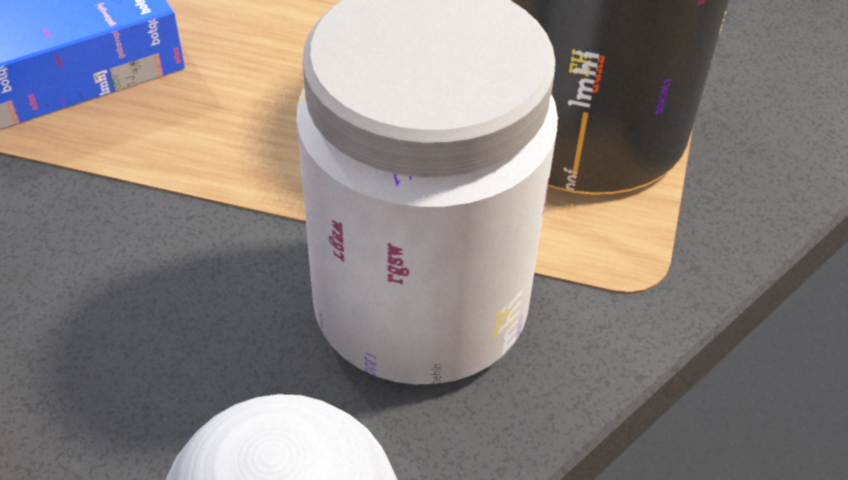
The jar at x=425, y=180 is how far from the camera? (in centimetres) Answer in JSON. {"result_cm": 24.7}
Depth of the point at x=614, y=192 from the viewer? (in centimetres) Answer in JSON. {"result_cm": 35.7}
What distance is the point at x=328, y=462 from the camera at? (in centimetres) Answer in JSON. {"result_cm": 23.4}
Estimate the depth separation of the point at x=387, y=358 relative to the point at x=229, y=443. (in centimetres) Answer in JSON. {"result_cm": 6.1}
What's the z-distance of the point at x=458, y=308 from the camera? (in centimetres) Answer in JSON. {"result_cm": 27.9}
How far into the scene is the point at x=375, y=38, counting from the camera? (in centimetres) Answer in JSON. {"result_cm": 25.6}
